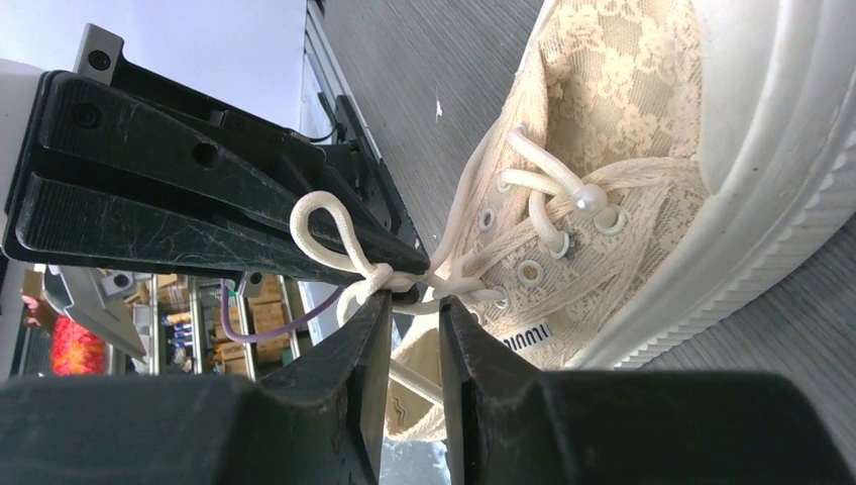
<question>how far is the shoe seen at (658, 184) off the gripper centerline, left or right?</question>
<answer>6.0 cm to the right</answer>
